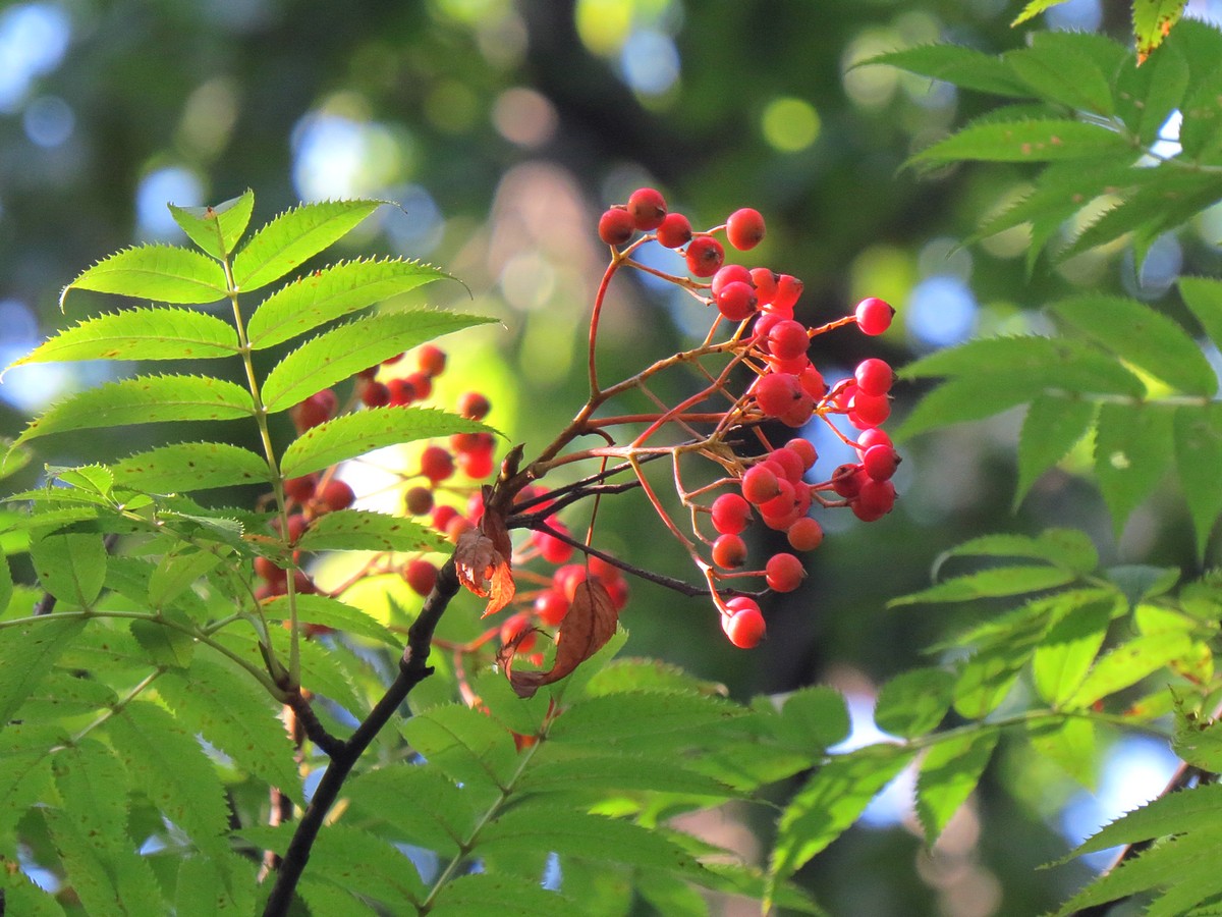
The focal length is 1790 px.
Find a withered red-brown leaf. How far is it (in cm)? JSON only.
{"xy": [570, 638], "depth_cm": 36.2}
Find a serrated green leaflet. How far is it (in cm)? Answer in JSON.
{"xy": [145, 405], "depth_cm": 37.7}
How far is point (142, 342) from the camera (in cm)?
38.1
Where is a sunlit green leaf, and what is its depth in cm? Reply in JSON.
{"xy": [334, 295], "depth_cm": 38.2}
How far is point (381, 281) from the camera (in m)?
0.375
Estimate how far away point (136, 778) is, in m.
0.386
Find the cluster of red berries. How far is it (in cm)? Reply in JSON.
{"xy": [768, 397], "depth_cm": 36.4}
